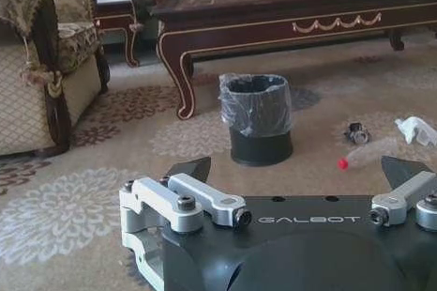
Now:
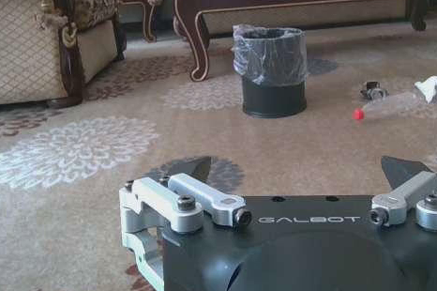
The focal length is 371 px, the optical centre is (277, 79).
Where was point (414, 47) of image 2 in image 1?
[394, 72]
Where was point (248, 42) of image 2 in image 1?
[234, 96]
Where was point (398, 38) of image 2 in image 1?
[377, 61]
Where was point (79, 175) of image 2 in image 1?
[74, 244]
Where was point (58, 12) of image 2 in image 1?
[44, 68]
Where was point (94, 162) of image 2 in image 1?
[88, 228]
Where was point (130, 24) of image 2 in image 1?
[111, 46]
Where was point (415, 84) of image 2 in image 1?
[396, 121]
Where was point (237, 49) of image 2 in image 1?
[224, 101]
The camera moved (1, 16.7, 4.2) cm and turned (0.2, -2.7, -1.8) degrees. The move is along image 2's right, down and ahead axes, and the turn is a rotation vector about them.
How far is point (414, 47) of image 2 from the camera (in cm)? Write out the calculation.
Same point in image 1: (394, 72)
Lens distortion: small
With the camera's turn undone = (394, 72) rotated by (-0.2, 2.7, 1.8) degrees = (414, 77)
Shift in y = 77 - 47 = 30 px
Pixels from centre = 77 - 79 = -2 px
Depth = (focal length * move down - pixels from centre * move ahead) / shift = (371 * 16.7 - (-2) * 4.2) / 30 = (6195.7 - (-8.4)) / 30 = 6204.1 / 30 = 206.8 cm
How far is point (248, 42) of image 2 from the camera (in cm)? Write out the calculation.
Same point in image 1: (234, 96)
Lens distortion: small
With the camera's turn undone = (234, 96) rotated by (-0.2, 2.7, 1.8) degrees = (251, 96)
Shift in y = 96 - 42 = 54 px
Pixels from centre = 96 - 79 = 17 px
Depth = (focal length * move down - pixels from centre * move ahead) / shift = (371 * 16.7 - 17 * 4.2) / 54 = (6195.7 - 71.4) / 54 = 6124.3 / 54 = 113.4 cm
